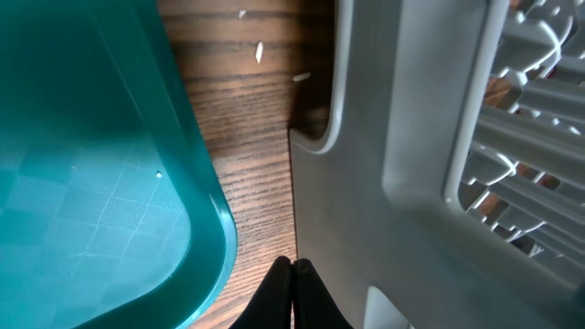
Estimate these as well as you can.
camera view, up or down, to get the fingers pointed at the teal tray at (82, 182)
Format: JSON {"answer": "up"}
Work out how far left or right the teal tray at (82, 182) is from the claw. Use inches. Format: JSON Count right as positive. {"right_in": -2.7}
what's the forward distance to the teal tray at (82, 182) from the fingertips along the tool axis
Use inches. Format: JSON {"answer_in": 0.6}
